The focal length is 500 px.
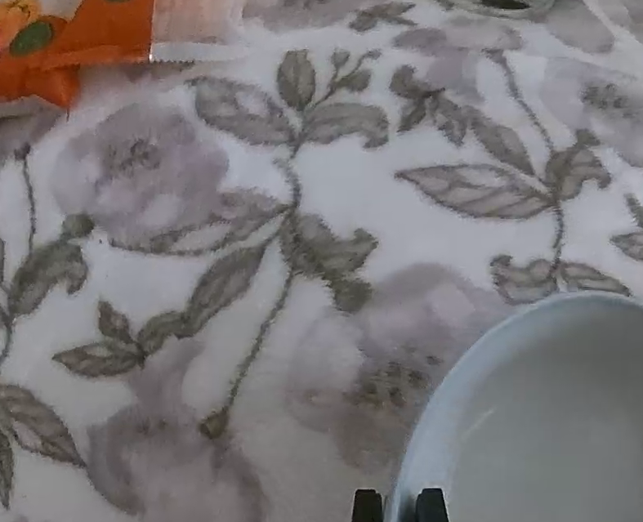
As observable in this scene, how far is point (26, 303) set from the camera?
16.7 centimetres

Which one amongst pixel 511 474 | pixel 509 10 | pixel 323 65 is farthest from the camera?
pixel 509 10

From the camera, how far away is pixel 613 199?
189mm

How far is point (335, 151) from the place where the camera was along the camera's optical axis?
0.192 meters

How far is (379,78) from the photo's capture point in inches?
8.21

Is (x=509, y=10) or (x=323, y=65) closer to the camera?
(x=323, y=65)

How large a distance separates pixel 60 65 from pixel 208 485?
0.586 ft

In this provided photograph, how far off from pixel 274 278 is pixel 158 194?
0.058 m

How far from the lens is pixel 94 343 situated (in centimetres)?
16.1

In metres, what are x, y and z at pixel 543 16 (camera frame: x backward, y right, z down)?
(-0.239, 0.115, -0.144)

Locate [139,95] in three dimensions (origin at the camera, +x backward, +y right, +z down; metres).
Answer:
(-0.204, -0.081, -0.076)

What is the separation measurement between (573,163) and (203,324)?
0.163 metres

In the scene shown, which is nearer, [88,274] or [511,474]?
[511,474]

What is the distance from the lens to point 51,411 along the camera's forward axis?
0.151 metres

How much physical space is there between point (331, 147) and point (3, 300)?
0.459ft

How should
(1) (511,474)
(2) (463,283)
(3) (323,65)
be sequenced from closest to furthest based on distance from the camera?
1. (1) (511,474)
2. (2) (463,283)
3. (3) (323,65)

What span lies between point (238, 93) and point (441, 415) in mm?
153

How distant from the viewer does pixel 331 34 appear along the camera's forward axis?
0.724 ft

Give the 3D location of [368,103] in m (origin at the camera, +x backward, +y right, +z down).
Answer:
(-0.202, 0.017, -0.067)

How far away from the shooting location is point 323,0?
0.234 metres

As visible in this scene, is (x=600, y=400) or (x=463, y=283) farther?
(x=463, y=283)

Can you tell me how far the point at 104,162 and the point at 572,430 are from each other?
0.646 feet

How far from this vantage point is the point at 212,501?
0.140 metres
